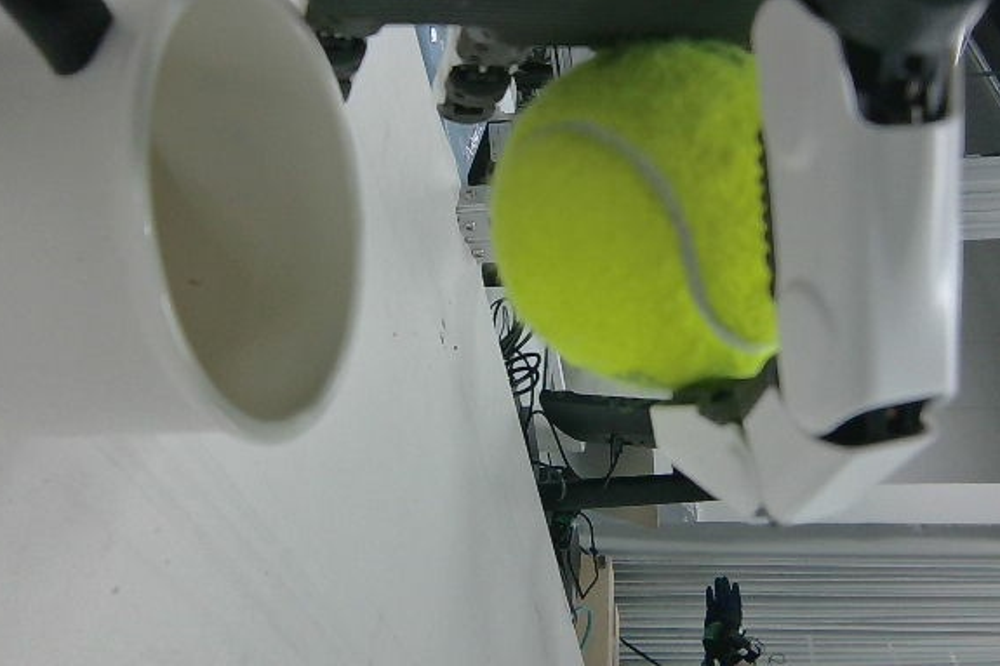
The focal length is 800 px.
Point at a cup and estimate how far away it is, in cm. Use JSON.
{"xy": [204, 207], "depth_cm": 20.0}
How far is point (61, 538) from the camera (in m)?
0.222
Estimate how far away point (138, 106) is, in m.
0.129
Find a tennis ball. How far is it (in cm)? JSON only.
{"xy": [637, 214], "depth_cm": 10.5}
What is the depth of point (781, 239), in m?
0.084
